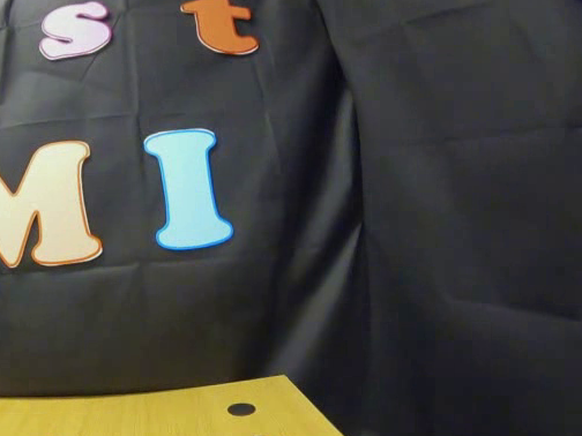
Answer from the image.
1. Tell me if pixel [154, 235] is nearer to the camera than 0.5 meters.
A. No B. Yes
A
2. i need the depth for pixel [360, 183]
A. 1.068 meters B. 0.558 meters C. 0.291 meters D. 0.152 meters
A
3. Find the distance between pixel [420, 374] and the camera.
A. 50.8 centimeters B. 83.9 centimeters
B
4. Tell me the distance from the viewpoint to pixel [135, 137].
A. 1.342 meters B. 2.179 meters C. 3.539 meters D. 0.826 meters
D
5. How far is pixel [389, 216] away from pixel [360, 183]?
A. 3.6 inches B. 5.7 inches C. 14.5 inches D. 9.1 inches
B
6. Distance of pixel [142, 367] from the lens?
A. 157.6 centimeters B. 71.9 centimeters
B
